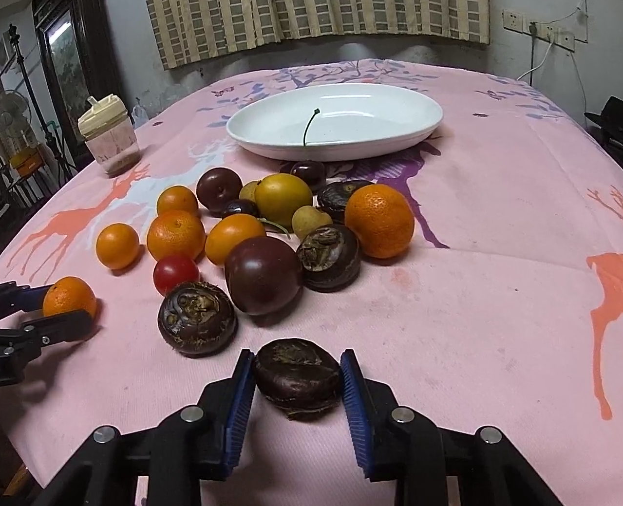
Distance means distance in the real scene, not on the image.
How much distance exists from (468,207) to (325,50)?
116.5cm

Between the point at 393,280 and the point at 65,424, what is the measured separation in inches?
8.19

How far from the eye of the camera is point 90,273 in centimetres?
21.6

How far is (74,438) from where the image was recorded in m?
0.10

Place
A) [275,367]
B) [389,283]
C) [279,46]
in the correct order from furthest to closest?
[279,46]
[389,283]
[275,367]

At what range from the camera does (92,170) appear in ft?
1.42

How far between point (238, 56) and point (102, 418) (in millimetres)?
1441

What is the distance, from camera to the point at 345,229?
0.17 meters

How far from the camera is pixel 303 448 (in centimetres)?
9.8

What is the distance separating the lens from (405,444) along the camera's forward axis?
2.46 inches

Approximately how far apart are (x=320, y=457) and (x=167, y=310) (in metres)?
0.10

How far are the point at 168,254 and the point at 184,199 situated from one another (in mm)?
58

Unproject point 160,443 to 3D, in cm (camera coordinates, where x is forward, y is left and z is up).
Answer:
(5.5, 3.7, -4.5)

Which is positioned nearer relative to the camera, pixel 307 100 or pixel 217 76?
pixel 307 100

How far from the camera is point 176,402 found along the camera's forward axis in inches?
4.64

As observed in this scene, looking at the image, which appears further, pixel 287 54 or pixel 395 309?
pixel 287 54

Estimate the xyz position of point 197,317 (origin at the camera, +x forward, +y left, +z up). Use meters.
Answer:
(0.139, 0.057, -0.032)

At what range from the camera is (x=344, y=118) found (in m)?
0.37

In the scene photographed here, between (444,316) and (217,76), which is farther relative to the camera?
(217,76)

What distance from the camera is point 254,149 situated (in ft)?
0.91

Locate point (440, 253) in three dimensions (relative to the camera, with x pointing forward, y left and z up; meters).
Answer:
(0.176, -0.081, 0.001)

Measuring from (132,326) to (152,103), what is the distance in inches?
57.38

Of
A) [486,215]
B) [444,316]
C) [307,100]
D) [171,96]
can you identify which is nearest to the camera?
[444,316]
